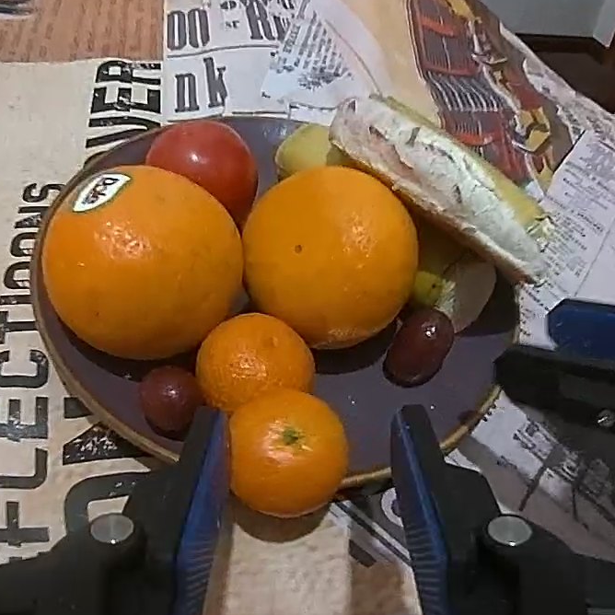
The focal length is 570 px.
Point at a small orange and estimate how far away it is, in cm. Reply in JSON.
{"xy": [287, 451], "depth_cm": 13.8}
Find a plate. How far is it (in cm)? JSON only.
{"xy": [459, 411], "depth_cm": 18.7}
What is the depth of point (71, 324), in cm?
16.3
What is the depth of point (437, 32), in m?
0.408
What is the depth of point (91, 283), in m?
0.156
